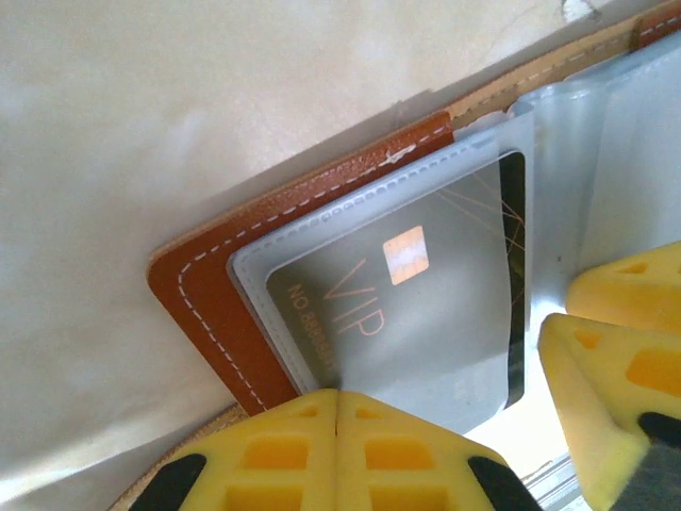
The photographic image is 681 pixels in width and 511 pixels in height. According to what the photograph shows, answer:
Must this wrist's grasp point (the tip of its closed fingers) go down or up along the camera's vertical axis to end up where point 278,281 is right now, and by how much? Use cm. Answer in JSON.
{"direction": "up", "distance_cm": 3.0}

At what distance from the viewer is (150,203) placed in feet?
0.206

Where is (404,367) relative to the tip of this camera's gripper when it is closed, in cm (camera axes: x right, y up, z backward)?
(1.6, 0.9, -0.4)

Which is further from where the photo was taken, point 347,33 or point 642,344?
point 642,344

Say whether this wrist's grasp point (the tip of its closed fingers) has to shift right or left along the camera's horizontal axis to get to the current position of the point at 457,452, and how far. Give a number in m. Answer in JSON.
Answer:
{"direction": "right", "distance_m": 0.018}

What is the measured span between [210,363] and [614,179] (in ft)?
0.332

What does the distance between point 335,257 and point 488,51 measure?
47 mm

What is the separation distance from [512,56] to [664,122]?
4.8 centimetres

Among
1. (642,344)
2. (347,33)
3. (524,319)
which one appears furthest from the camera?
(524,319)

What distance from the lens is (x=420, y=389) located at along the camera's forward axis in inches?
4.12

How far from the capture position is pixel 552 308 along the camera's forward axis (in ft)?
0.381

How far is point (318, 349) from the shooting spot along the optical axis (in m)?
0.084

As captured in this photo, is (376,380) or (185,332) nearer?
(185,332)

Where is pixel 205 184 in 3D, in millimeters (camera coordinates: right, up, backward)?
(-20, 12, -65)

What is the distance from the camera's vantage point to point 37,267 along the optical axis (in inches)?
2.36

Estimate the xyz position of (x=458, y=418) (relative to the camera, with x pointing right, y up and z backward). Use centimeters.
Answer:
(3.6, -4.6, -11.9)

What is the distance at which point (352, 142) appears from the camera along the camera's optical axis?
72mm

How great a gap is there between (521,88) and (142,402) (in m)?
0.094

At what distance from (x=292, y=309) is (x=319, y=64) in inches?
1.62

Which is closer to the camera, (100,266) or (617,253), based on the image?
(100,266)

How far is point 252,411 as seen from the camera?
3.44 inches

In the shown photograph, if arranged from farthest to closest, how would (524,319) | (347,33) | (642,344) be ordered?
(524,319) → (642,344) → (347,33)

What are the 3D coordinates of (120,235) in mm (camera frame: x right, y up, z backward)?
(-32, 4, -63)

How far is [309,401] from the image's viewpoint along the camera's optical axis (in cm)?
8.3

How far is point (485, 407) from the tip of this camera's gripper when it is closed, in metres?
0.053

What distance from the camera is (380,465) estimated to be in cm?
7.2

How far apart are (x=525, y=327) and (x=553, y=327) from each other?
0.013 m
